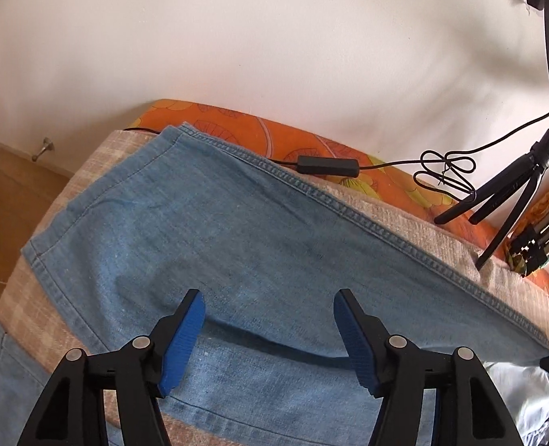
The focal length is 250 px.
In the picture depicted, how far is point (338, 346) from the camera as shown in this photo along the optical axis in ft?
0.519

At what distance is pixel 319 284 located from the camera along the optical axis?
188 millimetres

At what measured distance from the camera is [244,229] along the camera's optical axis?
0.203 m

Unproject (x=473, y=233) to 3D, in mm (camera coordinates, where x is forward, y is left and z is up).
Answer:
(289, -308, -14)

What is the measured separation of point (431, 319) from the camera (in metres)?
0.184

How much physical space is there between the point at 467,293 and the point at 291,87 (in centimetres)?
31.8

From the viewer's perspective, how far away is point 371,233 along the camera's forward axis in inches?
8.96

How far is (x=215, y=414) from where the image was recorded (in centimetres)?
11.8

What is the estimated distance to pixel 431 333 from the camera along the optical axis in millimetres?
175

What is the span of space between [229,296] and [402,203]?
0.756 ft

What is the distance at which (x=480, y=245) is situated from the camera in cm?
27.8

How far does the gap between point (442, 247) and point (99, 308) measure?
0.347 metres

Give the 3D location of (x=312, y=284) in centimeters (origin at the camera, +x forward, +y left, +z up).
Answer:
(18.7, -3.0, -4.8)

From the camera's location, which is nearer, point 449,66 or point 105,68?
point 449,66

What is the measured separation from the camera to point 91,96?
0.330 meters

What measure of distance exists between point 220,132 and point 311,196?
141 millimetres

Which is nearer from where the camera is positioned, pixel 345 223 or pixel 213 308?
pixel 213 308

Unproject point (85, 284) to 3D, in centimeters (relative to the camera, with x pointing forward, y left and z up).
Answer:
(14.6, 14.6, -4.7)

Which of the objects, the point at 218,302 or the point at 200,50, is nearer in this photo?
the point at 218,302

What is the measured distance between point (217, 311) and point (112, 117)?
0.430m

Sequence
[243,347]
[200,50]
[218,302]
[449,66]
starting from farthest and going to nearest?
1. [200,50]
2. [449,66]
3. [218,302]
4. [243,347]

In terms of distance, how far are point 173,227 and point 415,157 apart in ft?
1.027

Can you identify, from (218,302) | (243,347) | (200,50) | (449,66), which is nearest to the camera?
(243,347)
